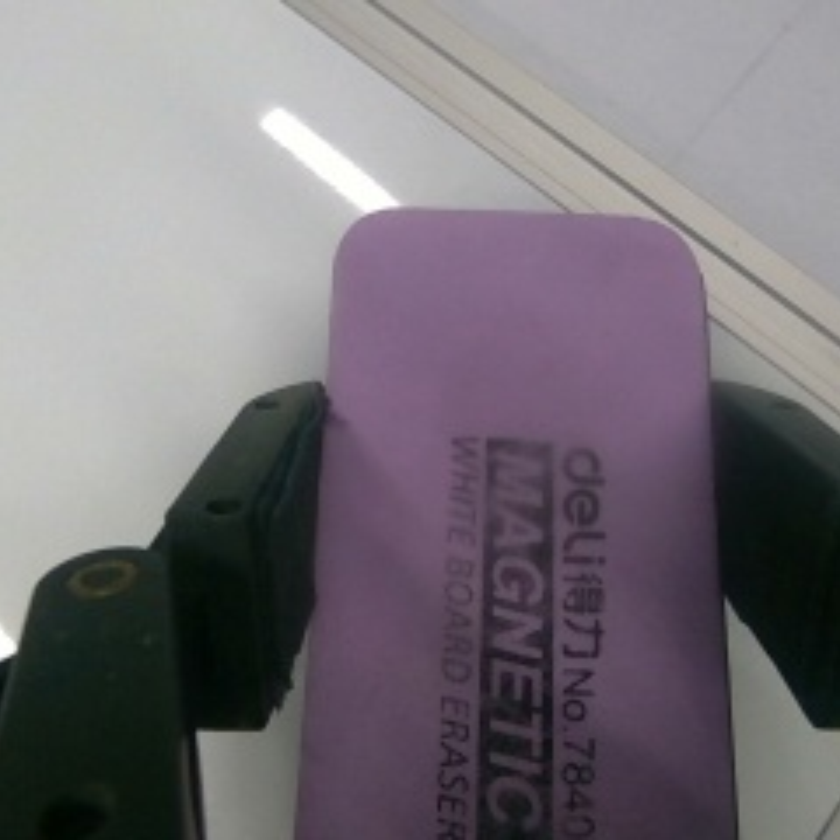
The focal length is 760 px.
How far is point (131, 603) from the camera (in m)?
0.063
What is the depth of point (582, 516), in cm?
8.3
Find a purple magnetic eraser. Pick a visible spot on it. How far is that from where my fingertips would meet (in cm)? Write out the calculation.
Where the fingertips would meet: at (513, 478), depth ≈ 11.2 cm
Purple magnetic eraser: at (519, 673), depth ≈ 8.0 cm
Forward = object depth − fingertip depth = 8.0 − 11.2 = -3.2 cm
Right of the fingertips ≈ -0.2 cm
Down from the fingertips ≈ 1.8 cm
Total distance = √(forward² + right² + down²) = √((-3.2)² + (-0.2)² + 1.8²) = 3.7 cm
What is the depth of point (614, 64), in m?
0.156
